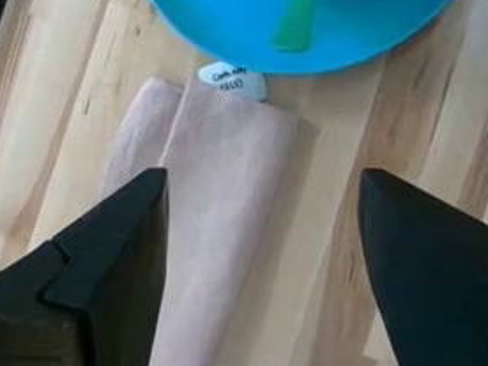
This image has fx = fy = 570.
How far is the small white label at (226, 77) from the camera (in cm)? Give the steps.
Physical size ≈ 5.2 cm
Endpoints: (199, 69), (265, 89)
Apparent size = √((265 - 199)² + (89 - 69)²) = 69 px
Distance = focal length × physical size / apparent size = 570 × 5.2 / 69 = 43.0 cm
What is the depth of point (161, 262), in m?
0.097
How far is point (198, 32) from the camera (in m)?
0.413
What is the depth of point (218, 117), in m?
0.413
